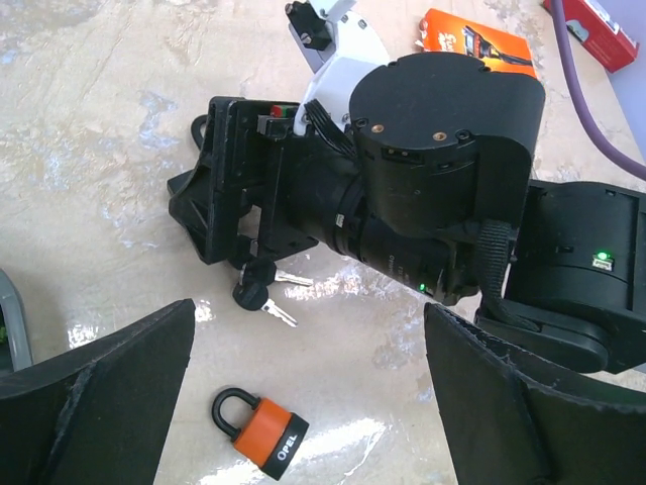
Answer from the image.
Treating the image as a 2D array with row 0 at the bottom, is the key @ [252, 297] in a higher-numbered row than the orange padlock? yes
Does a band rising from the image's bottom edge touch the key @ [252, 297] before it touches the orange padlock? no
